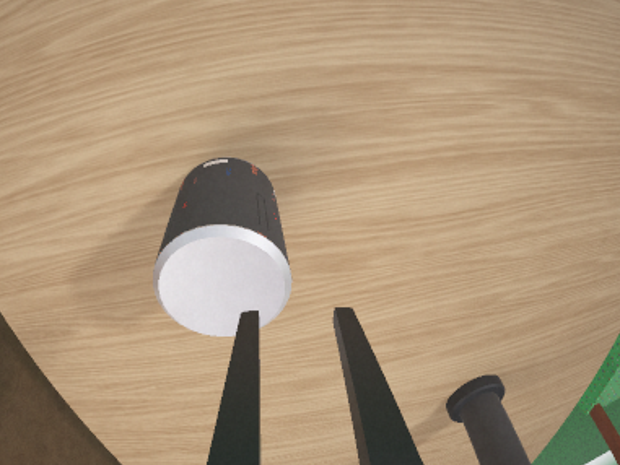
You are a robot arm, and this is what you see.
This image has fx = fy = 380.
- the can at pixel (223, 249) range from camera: 0.180 metres
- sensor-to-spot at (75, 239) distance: 0.278 metres
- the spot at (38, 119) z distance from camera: 0.224 metres
